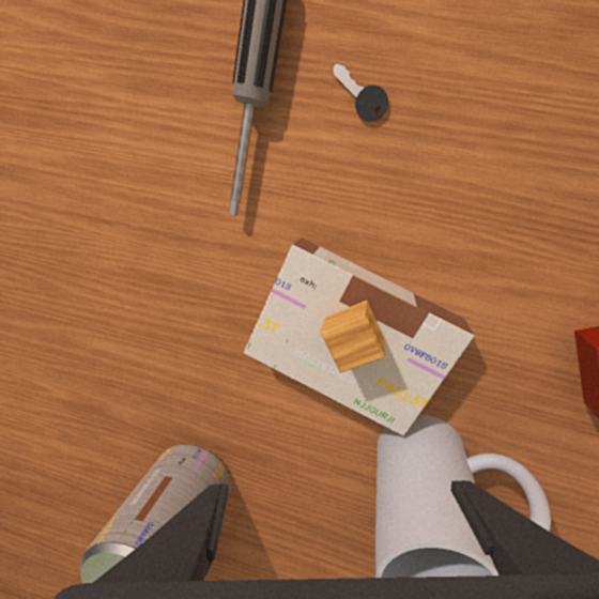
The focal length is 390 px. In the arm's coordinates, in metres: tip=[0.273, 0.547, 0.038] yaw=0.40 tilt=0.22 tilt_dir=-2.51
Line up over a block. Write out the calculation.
Block: pixel (353, 337)
Spot straight below the gripper: (358, 349)
Gap right in the picture ≈ -0.003 m
Gap up in the picture ≈ 0.008 m
Picture right, in the arm's axes = (cos(yaw), sin(yaw)) = (cos(0.40), sin(0.40)) = (0.921, 0.389)
Picture up, in the arm's axes = (-sin(yaw), cos(yaw)) = (-0.389, 0.921)
Move = gap right · picture right + gap up · picture up = -0.003 · (0.921, 0.389) + 0.008 · (-0.389, 0.921) = (-0.006, 0.006) m
New position = tip + move = (0.273, 0.547) + (-0.006, 0.006) = (0.267, 0.553) m
Length of the move = √((-0.006)² + 0.006²) = 0.008 m
Already lined up (within 0.02 m)? 0.008 < 0.02, so yes
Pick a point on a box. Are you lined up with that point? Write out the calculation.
Box: pixel (398, 316)
Spot straight below the gripper: (358, 349)
Gap right in the picture ≈ 0.023 m
Gap up in the picture ≈ 0.012 m
Picture right, in the arm's axes = (cos(yaw), sin(yaw)) = (cos(0.40), sin(0.40)) = (0.921, 0.389)
Picture up, in the arm's axes = (-sin(yaw), cos(yaw)) = (-0.389, 0.921)
Move = gap right · picture right + gap up · picture up = 0.023 · (0.921, 0.389) + 0.012 · (-0.389, 0.921) = (0.017, 0.020) m
New position = tip + move = (0.273, 0.547) + (0.017, 0.020) = (0.290, 0.567) m
Length of the move = √(0.017² + 0.020²) = 0.026 m
Lined up (within 0.02 m)? 0.026 ≥ 0.02, so no
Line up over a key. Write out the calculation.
Key: pixel (364, 95)
Spot straight below the gripper: (358, 349)
Gap right in the picture ≈ -0.006 m
Gap up in the picture ≈ 0.146 m
Picture right, in the arm's axes = (cos(yaw), sin(yaw)) = (cos(0.40), sin(0.40)) = (0.921, 0.389)
Picture up, in the arm's axes = (-sin(yaw), cos(yaw)) = (-0.389, 0.921)
Move = gap right · picture right + gap up · picture up = -0.006 · (0.921, 0.389) + 0.146 · (-0.389, 0.921) = (-0.062, 0.132) m
New position = tip + move = (0.273, 0.547) + (-0.062, 0.132) = (0.211, 0.679) m
Length of the move = √((-0.062)² + 0.132²) = 0.146 m
Already lined up (within 0.02 m)? 0.146 ≥ 0.02, so no
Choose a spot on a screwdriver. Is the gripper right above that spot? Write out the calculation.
Screwdriver: pixel (254, 74)
Spot straight below the gripper: (358, 349)
Gap right in the picture ≈ -0.071 m
Gap up in the picture ≈ 0.156 m
Picture right, in the arm's axes = (cos(yaw), sin(yaw)) = (cos(0.40), sin(0.40)) = (0.921, 0.389)
Picture up, in the arm's axes = (-sin(yaw), cos(yaw)) = (-0.389, 0.921)
Move = gap right · picture right + gap up · picture up = -0.071 · (0.921, 0.389) + 0.156 · (-0.389, 0.921) = (-0.126, 0.116) m
New position = tip + move = (0.273, 0.547) + (-0.126, 0.116) = (0.147, 0.663) m
Length of the move = √((-0.126)² + 0.116²) = 0.171 m
Lined up (within 0.02 m)? 0.171 ≥ 0.02, so no
